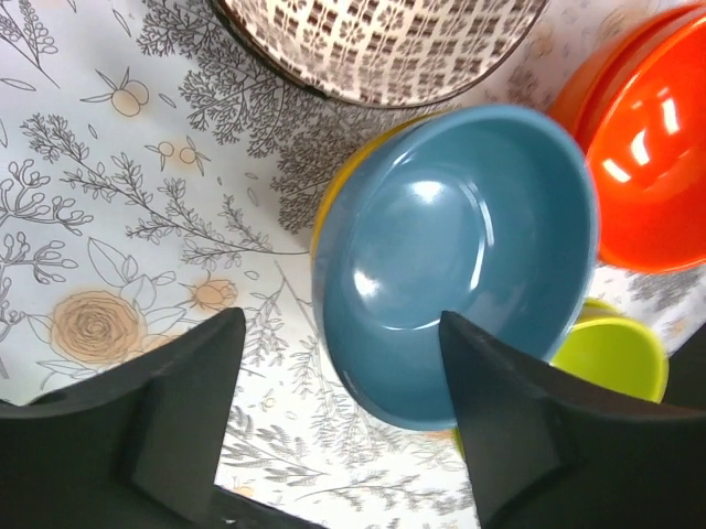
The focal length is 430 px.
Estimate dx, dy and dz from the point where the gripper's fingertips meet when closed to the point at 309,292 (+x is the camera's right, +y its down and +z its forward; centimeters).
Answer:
(-1.7, -0.5, 7.7)

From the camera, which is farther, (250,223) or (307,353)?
(307,353)

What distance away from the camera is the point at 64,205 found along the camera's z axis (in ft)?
0.592

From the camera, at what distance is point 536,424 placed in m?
0.076

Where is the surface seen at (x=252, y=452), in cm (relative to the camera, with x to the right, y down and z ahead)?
(-5.4, 10.8, 25.3)

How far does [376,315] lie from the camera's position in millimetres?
183

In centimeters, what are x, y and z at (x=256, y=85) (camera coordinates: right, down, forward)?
(-3.8, -7.8, 18.4)

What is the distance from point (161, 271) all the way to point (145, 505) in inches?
5.42

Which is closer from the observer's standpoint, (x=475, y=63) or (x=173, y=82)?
(x=475, y=63)

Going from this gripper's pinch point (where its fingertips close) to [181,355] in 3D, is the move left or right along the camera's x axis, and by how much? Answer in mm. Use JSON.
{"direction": "left", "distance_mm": 37}

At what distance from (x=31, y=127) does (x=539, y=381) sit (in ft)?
0.647

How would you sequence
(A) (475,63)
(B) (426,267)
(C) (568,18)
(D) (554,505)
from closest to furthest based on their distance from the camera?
(D) (554,505) < (A) (475,63) < (B) (426,267) < (C) (568,18)

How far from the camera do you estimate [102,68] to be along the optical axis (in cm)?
16.7

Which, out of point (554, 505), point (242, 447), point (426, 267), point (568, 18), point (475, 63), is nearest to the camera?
point (554, 505)

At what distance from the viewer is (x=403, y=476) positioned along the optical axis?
29.6 cm

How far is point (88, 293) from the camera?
19.6cm

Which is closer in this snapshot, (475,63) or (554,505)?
(554,505)

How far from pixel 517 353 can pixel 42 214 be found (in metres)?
0.190

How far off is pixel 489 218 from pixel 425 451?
0.182 metres

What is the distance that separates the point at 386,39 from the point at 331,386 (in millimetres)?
181

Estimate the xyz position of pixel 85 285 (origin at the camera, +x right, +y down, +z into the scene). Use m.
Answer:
(-0.117, 0.008, 0.194)

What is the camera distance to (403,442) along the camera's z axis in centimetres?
28.4

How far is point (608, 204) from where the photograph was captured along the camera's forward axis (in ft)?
0.687

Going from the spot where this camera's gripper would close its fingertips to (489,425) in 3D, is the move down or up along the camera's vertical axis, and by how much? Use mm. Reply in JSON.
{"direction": "down", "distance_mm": 19}

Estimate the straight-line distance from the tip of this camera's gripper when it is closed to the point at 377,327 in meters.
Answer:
0.036

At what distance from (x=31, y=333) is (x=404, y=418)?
0.171 metres

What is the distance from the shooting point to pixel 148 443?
8.0cm
